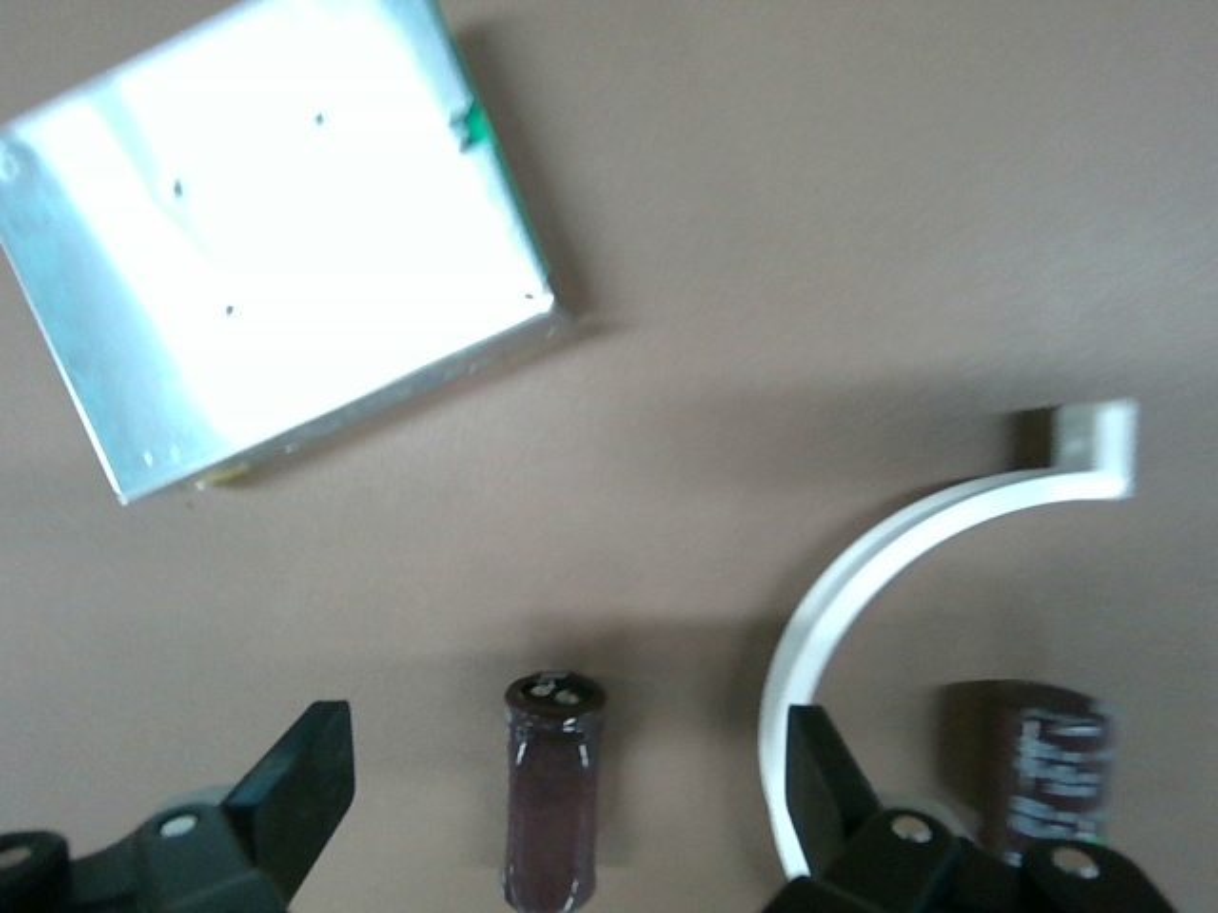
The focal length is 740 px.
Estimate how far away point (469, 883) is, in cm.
24.1
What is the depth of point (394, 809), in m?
0.240
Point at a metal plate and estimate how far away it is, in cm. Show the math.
Pixel: (267, 229)
Edges: (40, 330), (492, 127)
Span in the image = sqrt((492 - 40)**2 + (330 - 127)**2) = 495 px
Real span ~ 13.1 cm
Depth = focal length * real span / span in the image = 740 * 13.1 / 495 = 19.6 cm
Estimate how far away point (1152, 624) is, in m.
0.213
